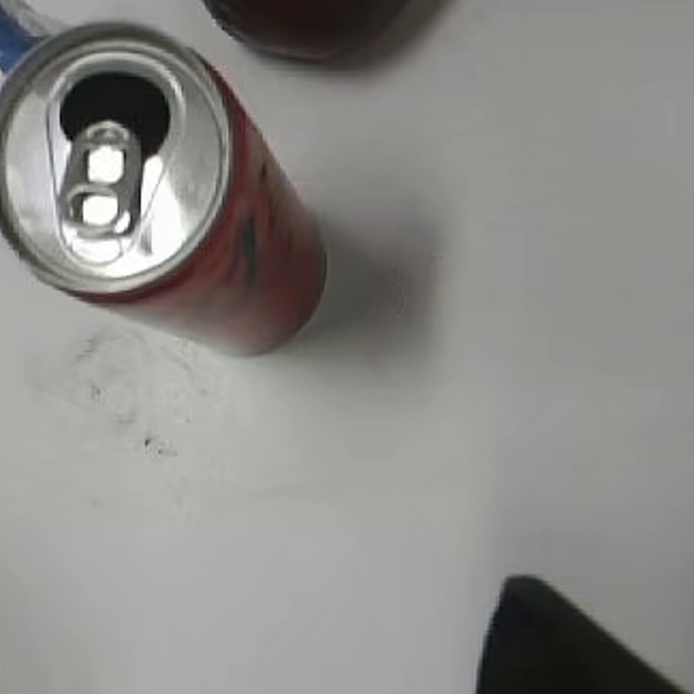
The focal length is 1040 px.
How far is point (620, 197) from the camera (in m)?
0.322
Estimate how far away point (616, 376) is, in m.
0.323
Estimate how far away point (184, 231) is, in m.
0.208
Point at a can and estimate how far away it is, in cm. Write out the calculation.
Position in the image: (139, 193)
Endpoints: (117, 307), (207, 65)
Span in pixels = sqrt((207 - 117)**2 + (307 - 65)**2) = 258 px
True span ~ 5.1 cm
Distance from the camera = focal length * true span / span in pixels = 1040 * 5.1 / 258 = 20.6 cm
